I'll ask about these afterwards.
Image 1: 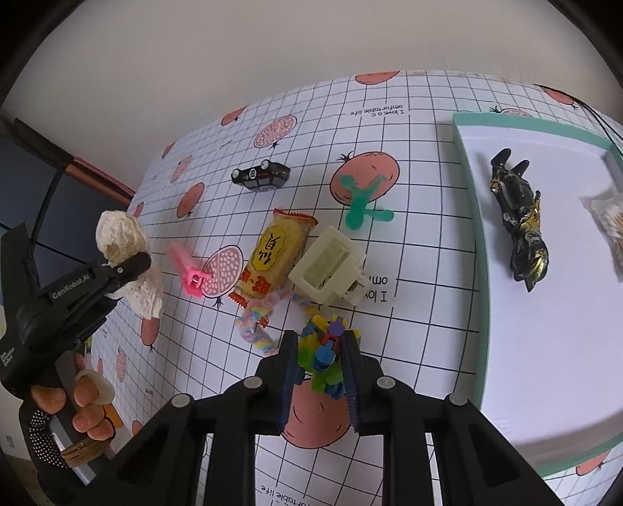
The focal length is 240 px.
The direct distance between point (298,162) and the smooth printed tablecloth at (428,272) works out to 18.8 cm.
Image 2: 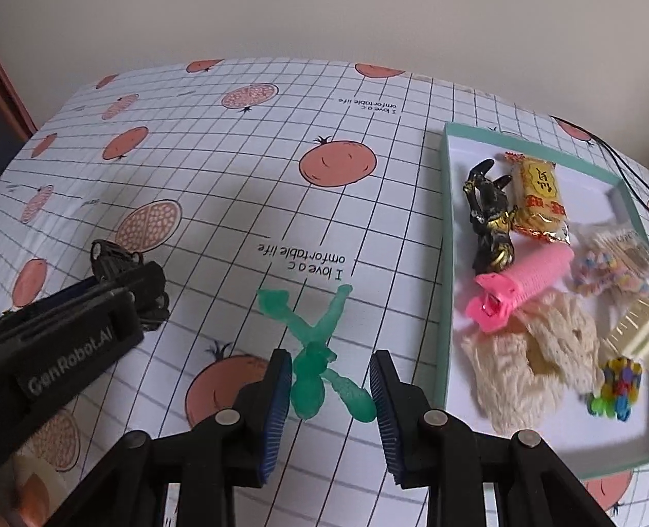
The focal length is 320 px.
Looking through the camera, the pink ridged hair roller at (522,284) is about 16.7 cm away.
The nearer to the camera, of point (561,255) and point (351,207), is point (561,255).
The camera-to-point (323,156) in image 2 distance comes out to 28.4 cm.
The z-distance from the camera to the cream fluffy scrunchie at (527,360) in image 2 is 15.4 cm.
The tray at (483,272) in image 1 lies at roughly 13.0 cm from the camera.
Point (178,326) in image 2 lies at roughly 20.8 cm from the camera.
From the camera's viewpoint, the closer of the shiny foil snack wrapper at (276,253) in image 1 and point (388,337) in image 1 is point (388,337) in image 1.
